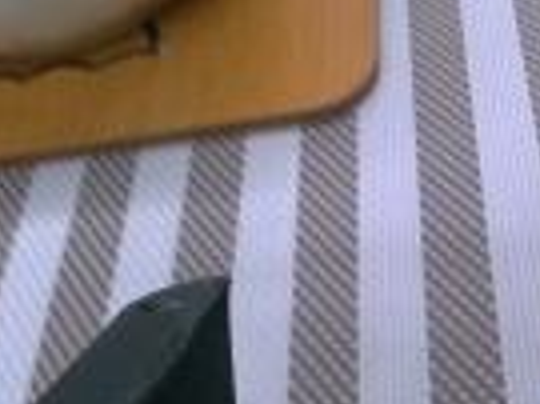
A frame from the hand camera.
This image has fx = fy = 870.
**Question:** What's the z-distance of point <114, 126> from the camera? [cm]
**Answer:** 18.8

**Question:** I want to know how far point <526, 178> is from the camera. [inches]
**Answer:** 6.0

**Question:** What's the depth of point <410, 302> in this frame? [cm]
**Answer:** 14.2

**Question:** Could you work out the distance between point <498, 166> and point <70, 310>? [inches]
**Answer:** 3.2

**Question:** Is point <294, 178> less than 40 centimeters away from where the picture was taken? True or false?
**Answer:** True.

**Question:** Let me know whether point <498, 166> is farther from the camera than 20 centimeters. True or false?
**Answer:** False.

